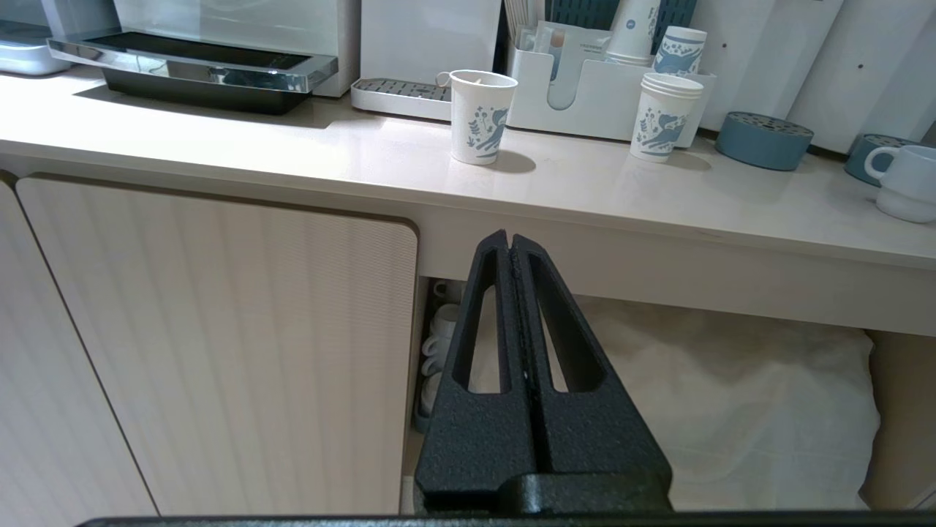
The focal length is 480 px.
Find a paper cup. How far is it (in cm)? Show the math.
Location: (684, 41)
Endpoints: (659, 46), (699, 56)
Size in the image = √((699 - 659)² + (56 - 46)²) = 41 px
Real size ≈ 5.5 cm
Depth = focal length · real size / size in the image = 480 · 5.5 / 41 = 64.4 cm
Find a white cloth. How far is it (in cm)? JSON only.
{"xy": [749, 385], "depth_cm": 74.6}
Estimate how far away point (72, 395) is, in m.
0.647
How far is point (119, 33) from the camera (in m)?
0.625
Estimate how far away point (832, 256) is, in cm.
49.6
